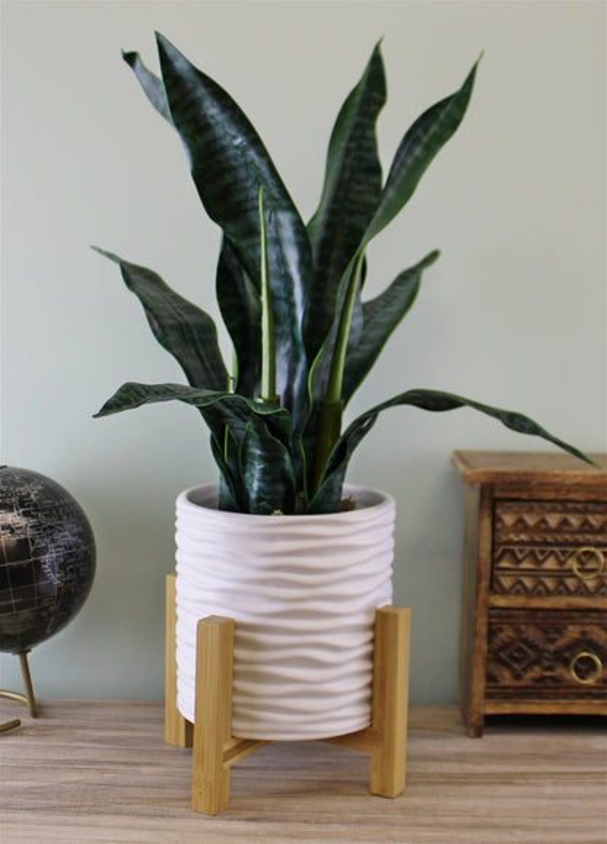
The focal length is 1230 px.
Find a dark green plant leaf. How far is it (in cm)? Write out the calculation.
Pixel: (384, 213)
Edges: (305, 441), (477, 62)
Size in the image = √((477 − 305)² + (441 − 62)²) = 416 px
True size ≈ 26.4 cm
Depth = focal length × true size ÷ size in the image = 1230 × 26.4 ÷ 416 = 78.1 cm
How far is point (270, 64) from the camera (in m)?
0.967
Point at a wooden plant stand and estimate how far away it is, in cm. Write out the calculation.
Pixel: (221, 708)
Edges: (165, 711), (407, 703)
Size in the image = √((407 − 165)² + (711 − 703)²) = 242 px
True size ≈ 15.8 cm
Depth = focal length × true size ÷ size in the image = 1230 × 15.8 ÷ 242 = 80.3 cm
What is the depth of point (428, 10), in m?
0.962
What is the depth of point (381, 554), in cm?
82.2
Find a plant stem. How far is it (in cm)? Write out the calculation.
Pixel: (334, 380)
Edges: (314, 491), (361, 251)
Size in the image = √((361 − 314)² + (491 − 251)²) = 245 px
True size ≈ 16.2 cm
Depth = focal length × true size ÷ size in the image = 1230 × 16.2 ÷ 245 = 81.3 cm
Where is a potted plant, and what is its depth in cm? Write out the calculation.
Pixel: (291, 397)
Edges: (285, 736), (378, 47)
Size in the image = √((378 − 285)² + (736 − 47)²) = 695 px
True size ≈ 44.9 cm
Depth = focal length × true size ÷ size in the image = 1230 × 44.9 ÷ 695 = 79.5 cm
